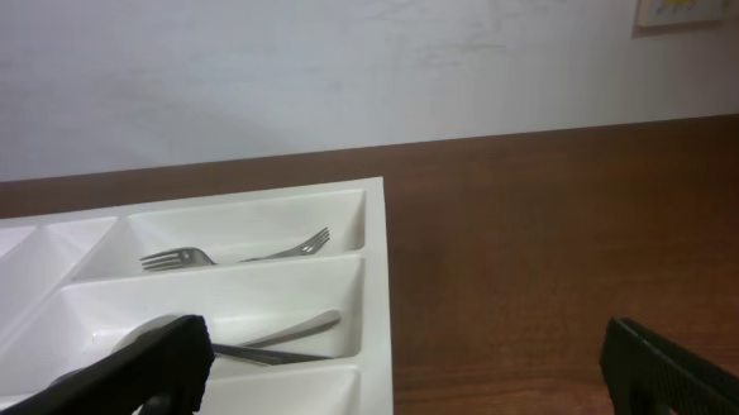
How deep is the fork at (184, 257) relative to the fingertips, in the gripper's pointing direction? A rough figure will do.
Looks like 251 mm.
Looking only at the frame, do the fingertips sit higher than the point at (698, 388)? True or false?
True.
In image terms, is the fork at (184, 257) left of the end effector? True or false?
true
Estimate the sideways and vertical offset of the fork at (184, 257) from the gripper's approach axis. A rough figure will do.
It's 208 mm left and 152 mm down.
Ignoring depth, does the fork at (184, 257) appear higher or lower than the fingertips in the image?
The fork at (184, 257) is higher in the image.
